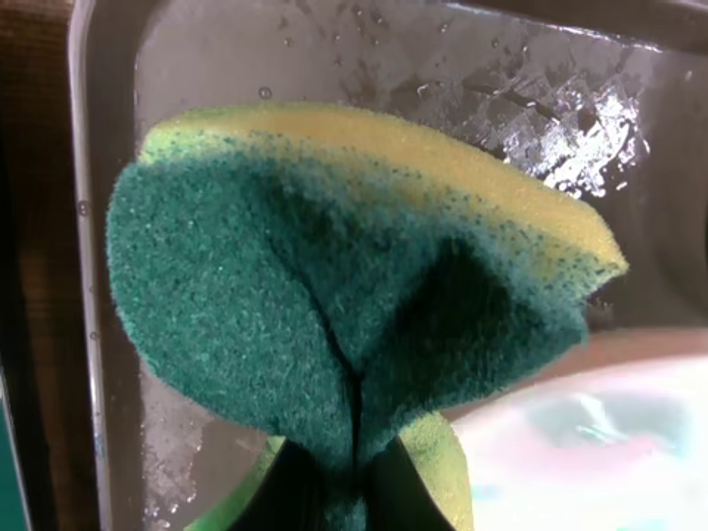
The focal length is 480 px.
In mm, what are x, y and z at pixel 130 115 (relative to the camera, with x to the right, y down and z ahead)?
(-64, -43, 135)

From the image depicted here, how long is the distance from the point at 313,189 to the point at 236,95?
0.09 metres

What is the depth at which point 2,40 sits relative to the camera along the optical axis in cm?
12.1

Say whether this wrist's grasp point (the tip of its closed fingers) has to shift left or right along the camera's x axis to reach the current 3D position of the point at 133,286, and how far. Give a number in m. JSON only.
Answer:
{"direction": "left", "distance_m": 0.030}

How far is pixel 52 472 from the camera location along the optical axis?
6.68 inches

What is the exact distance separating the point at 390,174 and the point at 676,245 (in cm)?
20.4

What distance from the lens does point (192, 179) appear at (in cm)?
6.5

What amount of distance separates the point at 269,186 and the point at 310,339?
2.3 cm

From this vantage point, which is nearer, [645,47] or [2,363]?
[2,363]

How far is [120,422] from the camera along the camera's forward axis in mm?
164

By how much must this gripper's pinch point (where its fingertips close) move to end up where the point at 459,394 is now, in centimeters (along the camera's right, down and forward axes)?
(1.8, -1.5, -2.6)

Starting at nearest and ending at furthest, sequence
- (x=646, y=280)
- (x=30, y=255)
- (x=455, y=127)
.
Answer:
1. (x=30, y=255)
2. (x=455, y=127)
3. (x=646, y=280)

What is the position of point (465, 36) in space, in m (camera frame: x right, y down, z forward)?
(0.036, -0.074, 0.154)

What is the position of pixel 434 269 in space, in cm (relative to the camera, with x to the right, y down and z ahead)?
(1.1, 0.1, 6.7)

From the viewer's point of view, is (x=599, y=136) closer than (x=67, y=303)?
No

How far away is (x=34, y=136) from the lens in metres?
0.13

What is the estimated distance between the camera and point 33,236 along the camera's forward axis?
140 millimetres

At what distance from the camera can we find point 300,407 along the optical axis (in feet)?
0.23

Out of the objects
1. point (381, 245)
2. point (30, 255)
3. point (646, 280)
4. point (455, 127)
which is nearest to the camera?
point (381, 245)

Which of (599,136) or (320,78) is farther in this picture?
(599,136)

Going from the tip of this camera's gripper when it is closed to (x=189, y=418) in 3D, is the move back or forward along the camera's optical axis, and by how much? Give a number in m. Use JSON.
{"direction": "forward", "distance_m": 0.082}

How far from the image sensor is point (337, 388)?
7.1 cm

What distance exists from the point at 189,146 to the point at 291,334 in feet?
0.10

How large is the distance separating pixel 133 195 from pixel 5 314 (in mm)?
110

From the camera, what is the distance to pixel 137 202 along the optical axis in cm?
6.7

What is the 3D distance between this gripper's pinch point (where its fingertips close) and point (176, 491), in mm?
129

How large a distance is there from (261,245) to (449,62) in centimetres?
11.7
